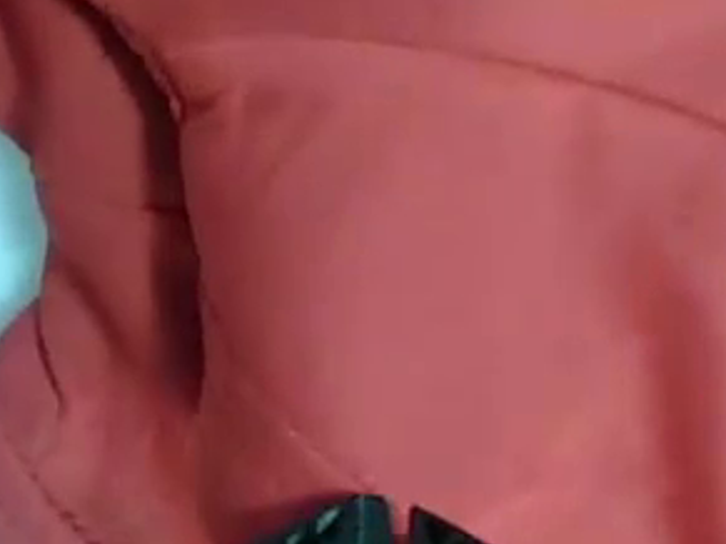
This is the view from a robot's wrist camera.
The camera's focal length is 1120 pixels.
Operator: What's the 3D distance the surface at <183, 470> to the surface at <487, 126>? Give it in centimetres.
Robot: around 5.8cm
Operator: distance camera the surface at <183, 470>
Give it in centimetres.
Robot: around 14.4cm
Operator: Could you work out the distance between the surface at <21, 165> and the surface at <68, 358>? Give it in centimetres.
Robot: around 2.5cm
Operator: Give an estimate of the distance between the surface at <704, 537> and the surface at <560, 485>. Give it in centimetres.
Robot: around 2.0cm
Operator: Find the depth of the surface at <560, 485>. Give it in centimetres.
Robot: around 13.6cm
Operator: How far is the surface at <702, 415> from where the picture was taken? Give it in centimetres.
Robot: around 13.6cm
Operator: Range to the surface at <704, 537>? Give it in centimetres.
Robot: around 13.7cm
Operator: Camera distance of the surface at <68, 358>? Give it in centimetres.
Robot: around 14.3cm
